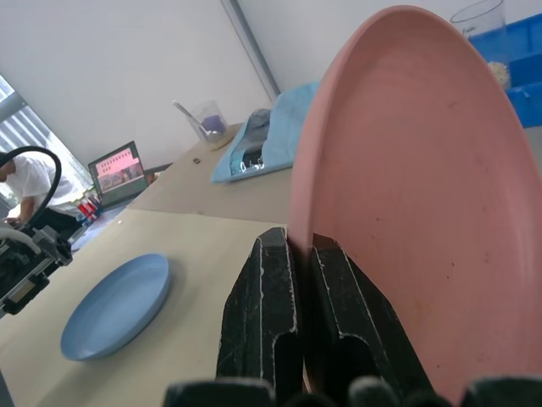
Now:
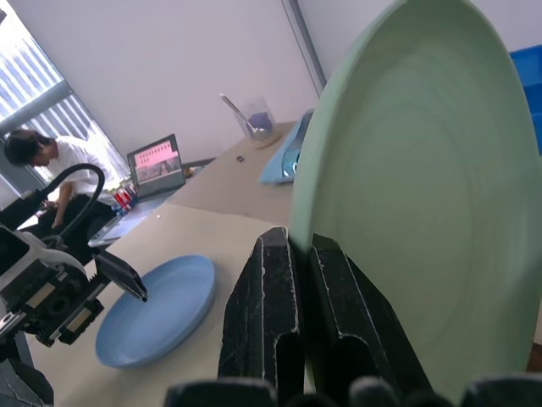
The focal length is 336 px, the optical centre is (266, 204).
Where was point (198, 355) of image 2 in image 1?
[155, 340]
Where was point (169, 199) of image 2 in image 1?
[130, 204]
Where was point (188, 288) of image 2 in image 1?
[146, 284]
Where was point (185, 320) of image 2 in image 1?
[143, 312]
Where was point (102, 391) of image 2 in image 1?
[68, 384]
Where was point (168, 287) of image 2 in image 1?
[128, 286]
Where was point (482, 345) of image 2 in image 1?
hidden
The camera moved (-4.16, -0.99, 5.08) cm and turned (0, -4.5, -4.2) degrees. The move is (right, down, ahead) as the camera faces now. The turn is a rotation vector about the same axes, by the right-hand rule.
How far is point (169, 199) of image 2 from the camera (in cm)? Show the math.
Same point in image 1: (130, 204)
Lens distortion: small
Without the rotation = (130, 204) rotated by (0, 4.5, 4.2) degrees = (160, 195)
Parallax in x = 160 − 169 = -9 px, too small to triangulate
Depth ≈ 88.6 cm
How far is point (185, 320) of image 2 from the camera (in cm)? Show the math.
Same point in image 1: (143, 312)
Lens distortion: small
Without the rotation = (143, 312) rotated by (0, 4.5, 4.2) degrees = (165, 301)
Parallax in x = 165 − 185 = -20 px
Pixels from centre = 165 − 266 = -101 px
Depth = (focal length × move right − pixels from centre × move ahead) / parallax = (336 × (-4.16) − (-101) × 5.08) / (-20) = (-1397.76 − (-513.08)) / (-20) = -884.68 / (-20) = 44.2 cm
